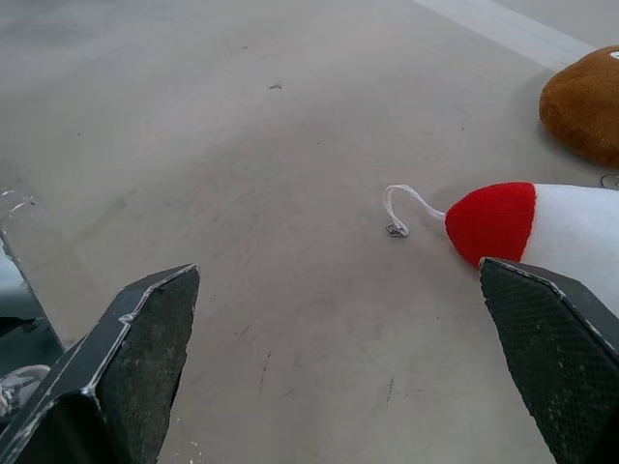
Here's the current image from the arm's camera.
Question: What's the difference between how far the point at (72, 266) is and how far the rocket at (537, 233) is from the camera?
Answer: Roughly 2.5 centimetres farther from the camera.

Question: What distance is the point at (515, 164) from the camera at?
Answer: Around 20.8 centimetres.

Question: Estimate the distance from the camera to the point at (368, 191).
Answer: It's 19.8 centimetres away.

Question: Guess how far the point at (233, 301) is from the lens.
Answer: It's 16.5 centimetres away.

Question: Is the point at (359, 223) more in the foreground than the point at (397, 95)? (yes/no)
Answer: yes

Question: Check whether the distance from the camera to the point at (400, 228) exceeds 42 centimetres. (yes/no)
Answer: no

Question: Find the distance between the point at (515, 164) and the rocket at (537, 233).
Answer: approx 7.4 centimetres

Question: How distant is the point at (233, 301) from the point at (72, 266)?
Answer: Estimated: 7.9 centimetres.

